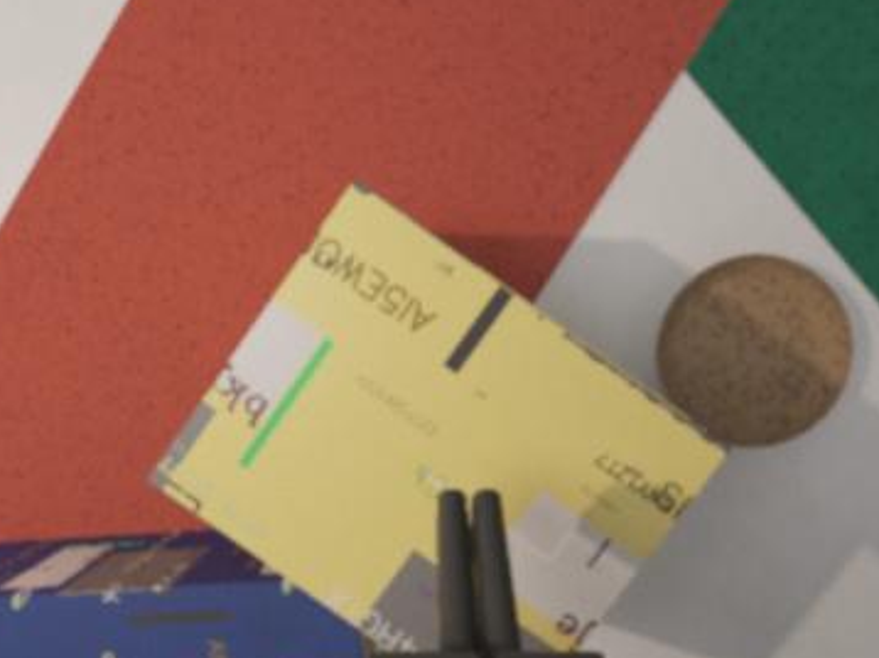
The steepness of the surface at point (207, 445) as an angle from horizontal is 0 deg.
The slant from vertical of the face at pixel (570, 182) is 90 deg.
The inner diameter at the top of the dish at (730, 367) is 7.7 centimeters.
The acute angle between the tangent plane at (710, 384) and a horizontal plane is 0 deg.
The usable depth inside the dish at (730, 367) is 1.0 centimeters.
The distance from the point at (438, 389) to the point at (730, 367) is 15.8 centimeters.
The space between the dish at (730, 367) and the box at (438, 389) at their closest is 1.4 centimeters.
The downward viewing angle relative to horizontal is 89 deg.
